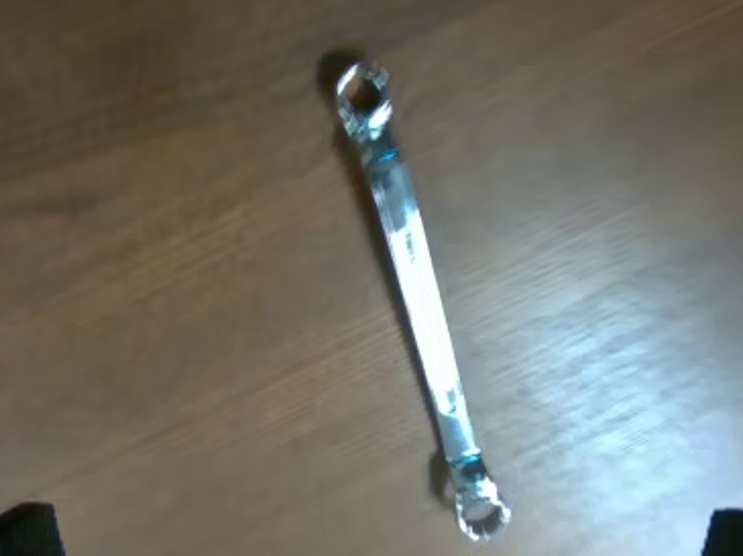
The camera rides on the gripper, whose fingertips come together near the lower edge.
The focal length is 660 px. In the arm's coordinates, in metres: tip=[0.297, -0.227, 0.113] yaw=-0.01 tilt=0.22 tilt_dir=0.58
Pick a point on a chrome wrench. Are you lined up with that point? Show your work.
Chrome wrench: pixel (483, 514)
Where the gripper would land: (311, 292)
Offset right in the image ≈ 0.062 m
Offset up in the image ≈ -0.088 m
Image right, in the arm's axes = (cos(yaw), sin(yaw)) = (cos(-0.01), sin(-0.01)) = (1.000, -0.010)
Image up, in the arm's axes = (-sin(yaw), cos(yaw)) = (0.010, 1.000)
Move = offset right * image right + offset up * image up = 0.062 * (1.000, -0.010) + (-0.088) * (0.010, 1.000) = (0.061, -0.089) m
Goal = tip + move = (0.297, -0.227) + (0.061, -0.089) = (0.358, -0.316) m
Length of the move = sqrt(0.061^2 + (-0.089)^2) = 0.108 m
Lined up (within 0.02 m)? 0.108 >= 0.02, so no
